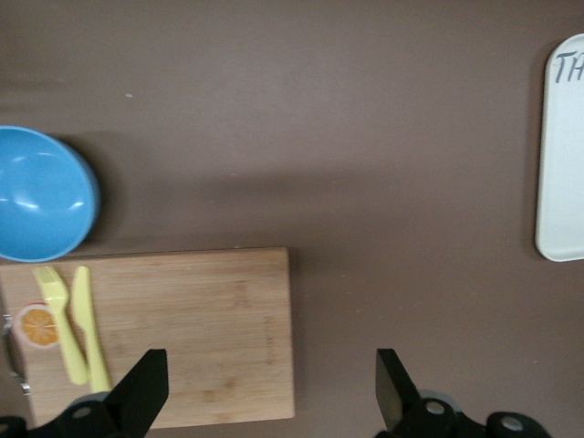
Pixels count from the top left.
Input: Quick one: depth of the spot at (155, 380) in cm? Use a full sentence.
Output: The camera is separated from the spot at (155, 380) by 13.8 cm.
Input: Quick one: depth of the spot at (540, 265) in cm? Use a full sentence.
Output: The camera is separated from the spot at (540, 265) by 45.7 cm.
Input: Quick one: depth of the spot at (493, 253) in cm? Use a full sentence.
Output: The camera is separated from the spot at (493, 253) by 44.9 cm.
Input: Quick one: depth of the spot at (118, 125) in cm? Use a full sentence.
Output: The camera is separated from the spot at (118, 125) by 38.2 cm.
